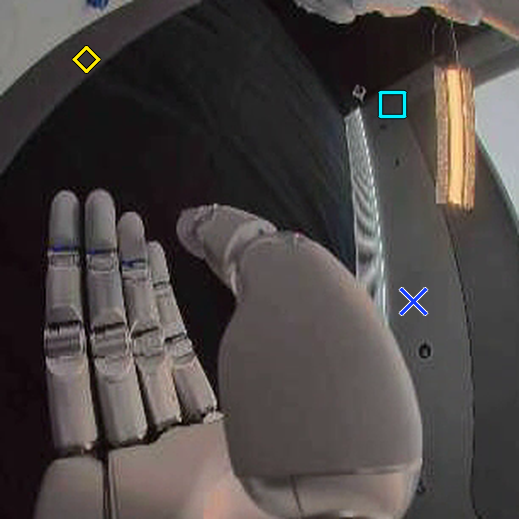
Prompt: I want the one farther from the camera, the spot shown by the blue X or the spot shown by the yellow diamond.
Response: The spot shown by the blue X.

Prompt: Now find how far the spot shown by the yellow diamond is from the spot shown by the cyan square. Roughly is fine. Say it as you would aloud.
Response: Three hundred twenty-four centimetres.

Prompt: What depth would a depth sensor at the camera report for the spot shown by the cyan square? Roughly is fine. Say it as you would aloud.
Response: Two hundred forty-five centimetres.

